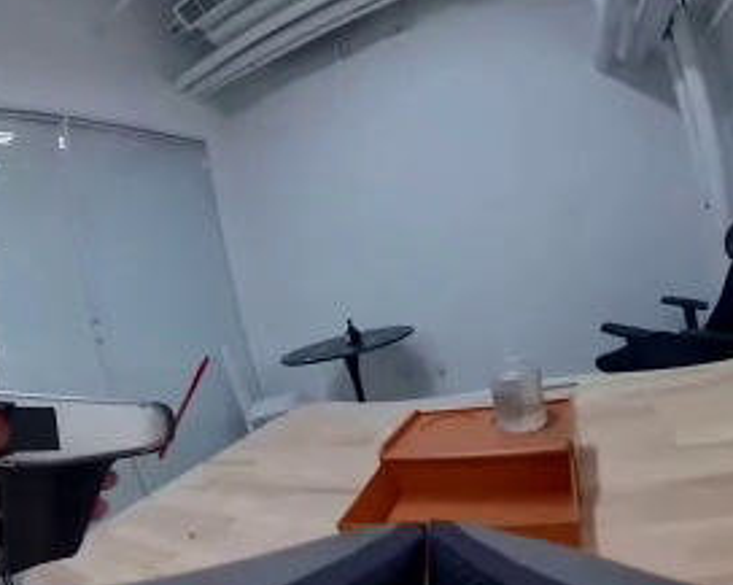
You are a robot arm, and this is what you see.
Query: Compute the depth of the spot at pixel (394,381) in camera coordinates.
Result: about 271.4 centimetres
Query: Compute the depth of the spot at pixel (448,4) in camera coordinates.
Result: about 230.0 centimetres
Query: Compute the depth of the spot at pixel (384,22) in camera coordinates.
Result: about 250.6 centimetres
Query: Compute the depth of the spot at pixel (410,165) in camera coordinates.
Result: about 249.5 centimetres
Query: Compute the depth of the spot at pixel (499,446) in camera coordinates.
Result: about 44.2 centimetres
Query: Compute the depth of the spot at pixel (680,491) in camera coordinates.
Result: about 33.5 centimetres
